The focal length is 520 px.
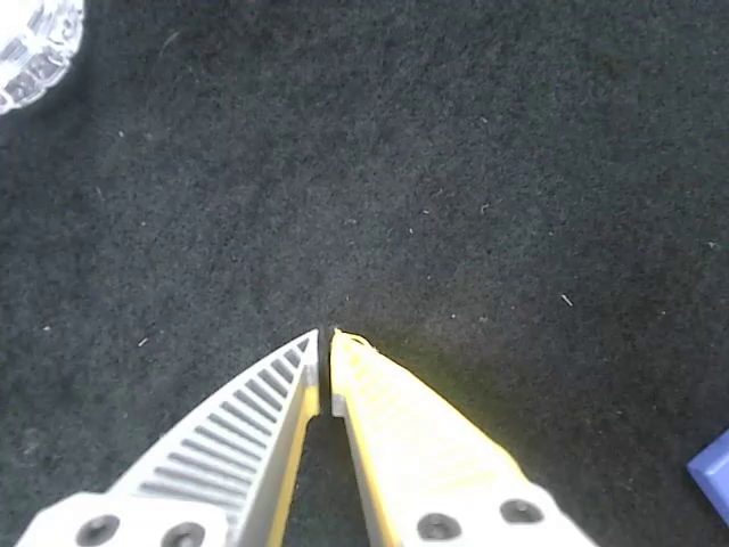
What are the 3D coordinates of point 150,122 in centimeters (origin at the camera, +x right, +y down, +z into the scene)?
(-5.5, -3.9, 14.2)

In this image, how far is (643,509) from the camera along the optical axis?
13.5 centimetres

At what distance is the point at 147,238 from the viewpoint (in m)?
0.138

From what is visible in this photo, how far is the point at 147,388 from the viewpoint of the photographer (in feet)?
0.437

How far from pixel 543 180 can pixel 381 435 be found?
0.290 ft

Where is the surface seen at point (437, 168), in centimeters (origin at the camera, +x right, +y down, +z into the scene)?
(2.4, -2.7, 14.3)

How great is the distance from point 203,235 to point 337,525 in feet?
0.270

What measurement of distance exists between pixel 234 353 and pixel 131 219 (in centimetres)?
4.5

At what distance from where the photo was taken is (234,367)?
0.441 feet

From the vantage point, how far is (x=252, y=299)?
137 mm

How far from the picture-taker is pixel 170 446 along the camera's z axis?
88mm

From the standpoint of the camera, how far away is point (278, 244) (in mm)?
139

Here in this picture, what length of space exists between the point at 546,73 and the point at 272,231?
0.294 ft

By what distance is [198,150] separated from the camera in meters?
0.142

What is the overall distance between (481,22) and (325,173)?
6.3 cm

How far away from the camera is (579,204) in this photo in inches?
5.67

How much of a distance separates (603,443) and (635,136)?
0.279ft

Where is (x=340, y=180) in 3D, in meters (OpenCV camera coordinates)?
(-0.003, -0.024, 0.142)
